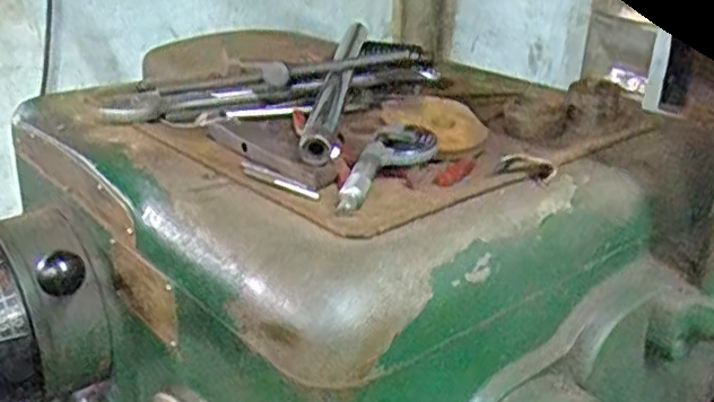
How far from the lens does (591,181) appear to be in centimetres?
54.0

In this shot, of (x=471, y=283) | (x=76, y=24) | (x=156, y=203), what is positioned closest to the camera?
(x=471, y=283)

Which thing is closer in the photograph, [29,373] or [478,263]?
[478,263]

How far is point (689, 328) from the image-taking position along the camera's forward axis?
1.794 feet

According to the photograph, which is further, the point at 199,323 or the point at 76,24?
the point at 76,24

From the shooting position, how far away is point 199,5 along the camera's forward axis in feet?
6.51

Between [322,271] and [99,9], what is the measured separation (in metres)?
1.68

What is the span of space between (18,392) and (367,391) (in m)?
0.34

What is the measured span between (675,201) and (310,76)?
13.85 inches

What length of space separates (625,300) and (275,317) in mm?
283

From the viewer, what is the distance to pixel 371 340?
15.50 inches

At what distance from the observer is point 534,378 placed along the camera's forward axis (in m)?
0.49

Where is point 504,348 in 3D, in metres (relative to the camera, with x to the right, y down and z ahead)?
(0.099, 0.099, 0.479)

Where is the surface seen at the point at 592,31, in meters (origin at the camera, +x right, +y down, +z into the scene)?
(0.574, -0.415, 1.736)

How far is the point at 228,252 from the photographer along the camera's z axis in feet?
1.44

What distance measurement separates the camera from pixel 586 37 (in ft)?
5.75

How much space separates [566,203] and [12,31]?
1.78 metres

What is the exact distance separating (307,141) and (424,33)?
1.78 metres

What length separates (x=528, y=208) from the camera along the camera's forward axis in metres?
0.50

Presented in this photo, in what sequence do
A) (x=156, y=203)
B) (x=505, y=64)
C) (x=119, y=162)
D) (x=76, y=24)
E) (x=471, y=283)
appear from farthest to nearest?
(x=505, y=64), (x=76, y=24), (x=119, y=162), (x=156, y=203), (x=471, y=283)

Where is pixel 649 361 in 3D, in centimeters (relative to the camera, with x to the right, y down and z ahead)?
(23.8, 13.1, 58.0)

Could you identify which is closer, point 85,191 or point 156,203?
point 156,203

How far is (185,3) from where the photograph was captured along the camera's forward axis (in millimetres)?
1985
